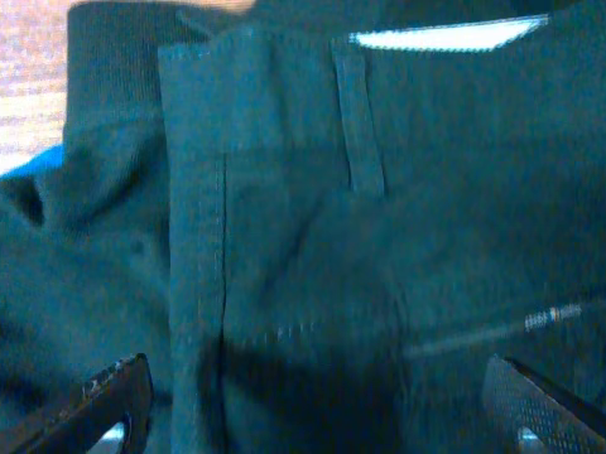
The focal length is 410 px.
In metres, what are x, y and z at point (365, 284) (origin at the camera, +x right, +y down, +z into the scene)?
(0.020, 0.018, 0.127)

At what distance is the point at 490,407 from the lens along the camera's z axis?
0.09 m

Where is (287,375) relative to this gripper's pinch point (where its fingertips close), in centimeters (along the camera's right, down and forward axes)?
(-1.0, 0.9, 2.6)

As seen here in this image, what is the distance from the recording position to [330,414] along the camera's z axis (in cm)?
12.3

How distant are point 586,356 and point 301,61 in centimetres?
13.6

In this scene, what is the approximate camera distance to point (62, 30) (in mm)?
176

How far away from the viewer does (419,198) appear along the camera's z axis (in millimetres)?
134

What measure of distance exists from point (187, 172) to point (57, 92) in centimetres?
8.2

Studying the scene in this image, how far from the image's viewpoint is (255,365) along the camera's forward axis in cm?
12.0

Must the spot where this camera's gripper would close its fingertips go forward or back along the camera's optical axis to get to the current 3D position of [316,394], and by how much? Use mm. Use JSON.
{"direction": "forward", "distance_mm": 28}

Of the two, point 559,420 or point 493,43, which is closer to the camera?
point 559,420

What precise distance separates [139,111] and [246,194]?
2.08 inches

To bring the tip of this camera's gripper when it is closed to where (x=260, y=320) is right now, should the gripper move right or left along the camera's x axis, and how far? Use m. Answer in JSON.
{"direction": "left", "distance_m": 0.018}

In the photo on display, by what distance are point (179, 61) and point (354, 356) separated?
0.11 metres

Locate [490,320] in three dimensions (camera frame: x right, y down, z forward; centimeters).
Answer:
(6.1, 3.1, 13.0)

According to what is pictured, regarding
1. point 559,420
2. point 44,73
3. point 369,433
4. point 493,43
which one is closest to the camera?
point 559,420

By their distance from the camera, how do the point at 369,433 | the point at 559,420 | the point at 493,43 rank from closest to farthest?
1. the point at 559,420
2. the point at 369,433
3. the point at 493,43

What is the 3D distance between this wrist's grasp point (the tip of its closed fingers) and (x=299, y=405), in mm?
33

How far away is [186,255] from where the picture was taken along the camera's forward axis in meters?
0.12

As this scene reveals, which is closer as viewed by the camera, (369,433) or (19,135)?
(369,433)

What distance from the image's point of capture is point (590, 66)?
150 mm

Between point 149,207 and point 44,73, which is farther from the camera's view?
point 44,73

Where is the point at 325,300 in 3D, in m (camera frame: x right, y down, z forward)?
(0.007, 0.022, 0.124)

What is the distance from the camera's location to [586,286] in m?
0.14

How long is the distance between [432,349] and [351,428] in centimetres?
3.5

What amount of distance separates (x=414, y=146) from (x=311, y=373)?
3.16 inches

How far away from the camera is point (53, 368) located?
0.432 ft
